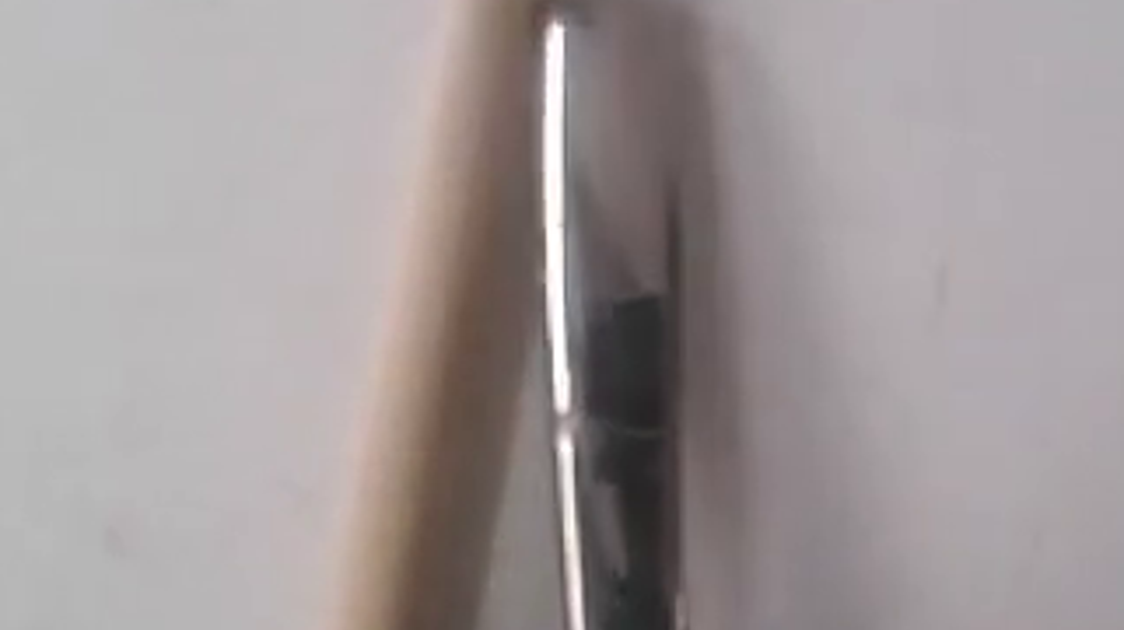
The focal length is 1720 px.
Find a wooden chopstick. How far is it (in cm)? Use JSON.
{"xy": [421, 421], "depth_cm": 13.1}
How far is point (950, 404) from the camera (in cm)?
13.0
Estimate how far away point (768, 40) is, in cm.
12.9
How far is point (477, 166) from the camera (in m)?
0.130
